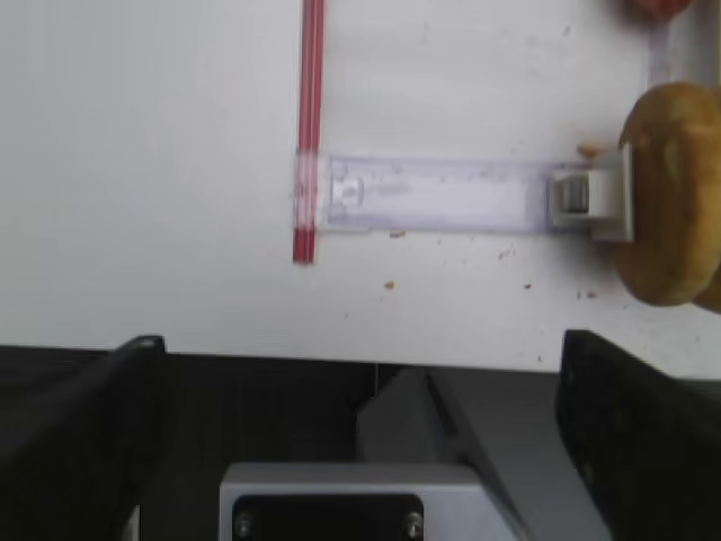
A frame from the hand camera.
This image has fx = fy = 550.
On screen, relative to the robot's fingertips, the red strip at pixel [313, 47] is higher.
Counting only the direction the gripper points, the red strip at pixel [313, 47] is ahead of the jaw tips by 18.0 centimetres.
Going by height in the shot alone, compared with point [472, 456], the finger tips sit higher.
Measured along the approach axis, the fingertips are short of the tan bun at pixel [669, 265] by 7.5 centimetres.
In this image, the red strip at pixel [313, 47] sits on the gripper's left.
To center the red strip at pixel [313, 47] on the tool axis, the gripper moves 2.2 centimetres left and 6.1 centimetres up.
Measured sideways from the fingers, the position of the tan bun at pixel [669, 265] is 10.8 centimetres right.
